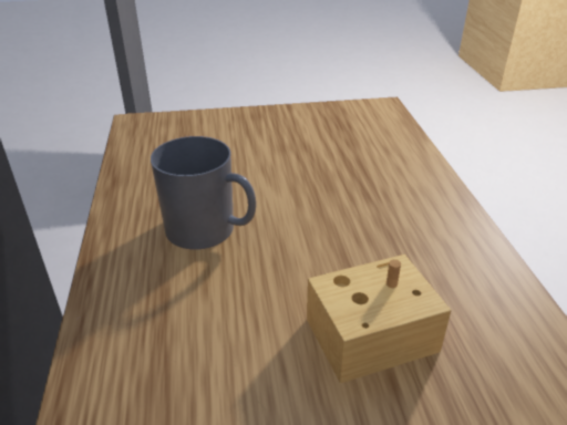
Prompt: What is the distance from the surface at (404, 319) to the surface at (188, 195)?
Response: About 27cm.

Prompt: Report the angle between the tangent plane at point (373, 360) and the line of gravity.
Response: About 0 deg.

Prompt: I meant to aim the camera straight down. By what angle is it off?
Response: About 54 deg.

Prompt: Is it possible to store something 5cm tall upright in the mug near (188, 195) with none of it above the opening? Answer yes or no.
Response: Yes.

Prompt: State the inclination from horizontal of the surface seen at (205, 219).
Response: About 88 deg.

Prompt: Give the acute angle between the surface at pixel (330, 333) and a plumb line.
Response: About 0 deg.

